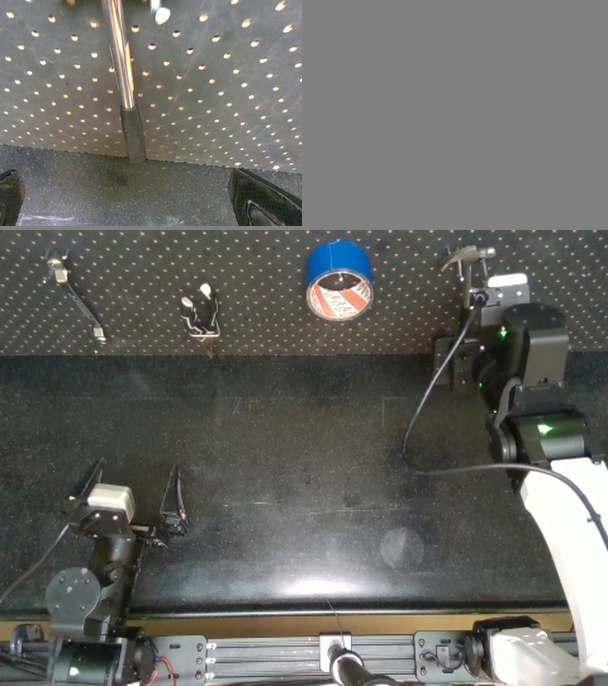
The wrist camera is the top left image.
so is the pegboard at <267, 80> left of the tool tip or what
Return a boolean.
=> false
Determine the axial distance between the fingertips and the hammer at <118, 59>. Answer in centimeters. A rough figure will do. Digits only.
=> 7
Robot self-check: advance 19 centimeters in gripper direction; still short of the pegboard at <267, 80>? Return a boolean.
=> false
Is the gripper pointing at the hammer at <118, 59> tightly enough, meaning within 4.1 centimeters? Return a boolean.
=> true
